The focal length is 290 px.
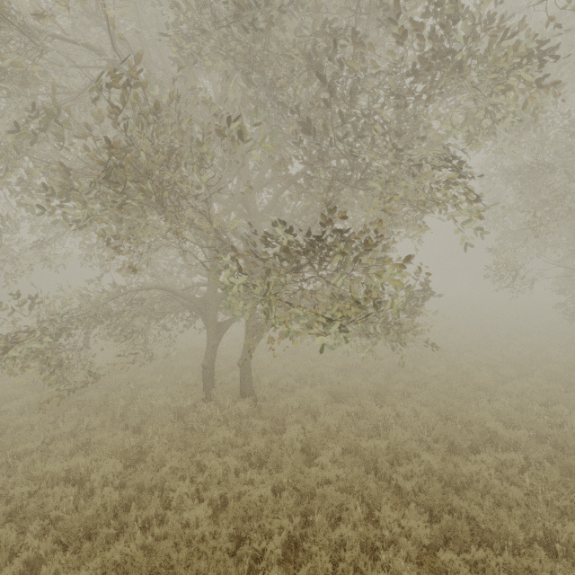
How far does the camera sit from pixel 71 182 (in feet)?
17.8

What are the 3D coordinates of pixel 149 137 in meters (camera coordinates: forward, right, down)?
(5.30, -2.54, -2.76)

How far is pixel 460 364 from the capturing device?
496 inches

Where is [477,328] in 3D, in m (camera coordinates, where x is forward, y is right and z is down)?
(19.23, 12.71, 2.73)

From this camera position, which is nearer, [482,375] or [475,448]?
[475,448]

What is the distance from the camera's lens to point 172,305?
10.7 m

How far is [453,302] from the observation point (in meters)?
31.3

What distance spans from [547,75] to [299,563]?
9056 mm

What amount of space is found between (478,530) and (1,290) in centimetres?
3085

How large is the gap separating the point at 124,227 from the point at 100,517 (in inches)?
226

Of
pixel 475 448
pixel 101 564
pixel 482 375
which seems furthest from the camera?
pixel 482 375

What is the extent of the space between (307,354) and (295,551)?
902cm

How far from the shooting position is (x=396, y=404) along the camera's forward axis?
932 cm

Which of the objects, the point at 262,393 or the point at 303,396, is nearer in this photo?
the point at 303,396

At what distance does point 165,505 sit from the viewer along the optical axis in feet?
18.4

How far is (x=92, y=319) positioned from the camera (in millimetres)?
9547

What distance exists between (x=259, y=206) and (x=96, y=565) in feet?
35.5

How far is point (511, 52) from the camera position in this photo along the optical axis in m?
4.51

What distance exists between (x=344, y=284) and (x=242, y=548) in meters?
4.82

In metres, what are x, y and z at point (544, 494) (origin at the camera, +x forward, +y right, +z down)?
(5.64, 5.04, 4.07)

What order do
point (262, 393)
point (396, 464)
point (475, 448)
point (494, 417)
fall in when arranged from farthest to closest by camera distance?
1. point (262, 393)
2. point (494, 417)
3. point (475, 448)
4. point (396, 464)

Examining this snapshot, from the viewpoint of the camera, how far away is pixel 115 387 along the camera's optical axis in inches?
411
